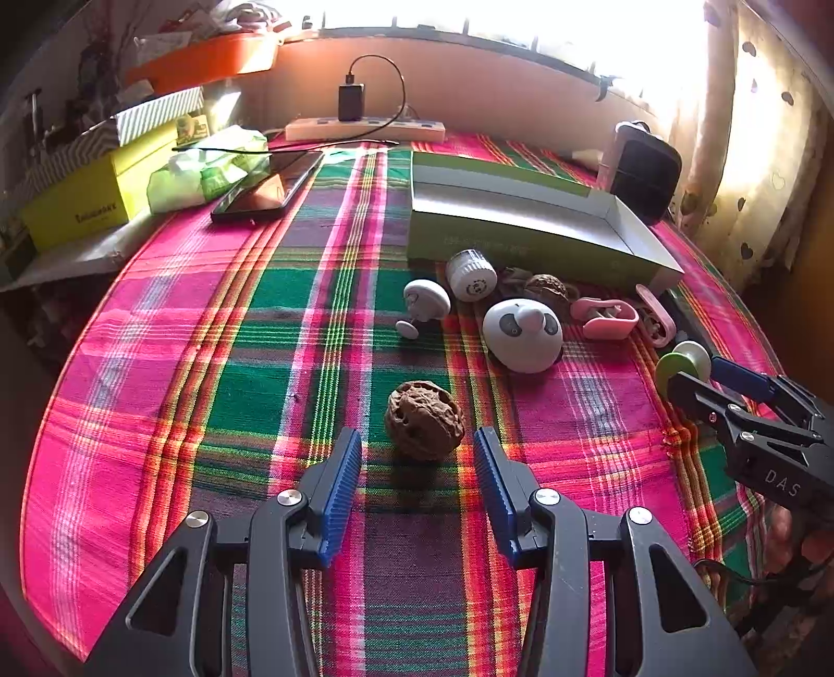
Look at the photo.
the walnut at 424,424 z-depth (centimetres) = 11.1
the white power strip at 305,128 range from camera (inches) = 15.2
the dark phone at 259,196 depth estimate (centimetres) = 23.9
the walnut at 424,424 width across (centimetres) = 2.7
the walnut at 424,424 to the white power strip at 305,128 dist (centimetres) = 49.8
